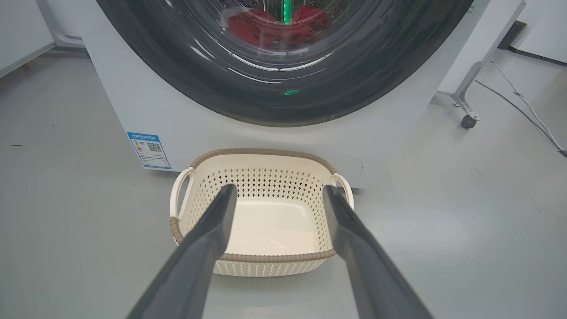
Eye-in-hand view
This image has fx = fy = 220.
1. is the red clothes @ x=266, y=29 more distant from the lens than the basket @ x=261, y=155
nope
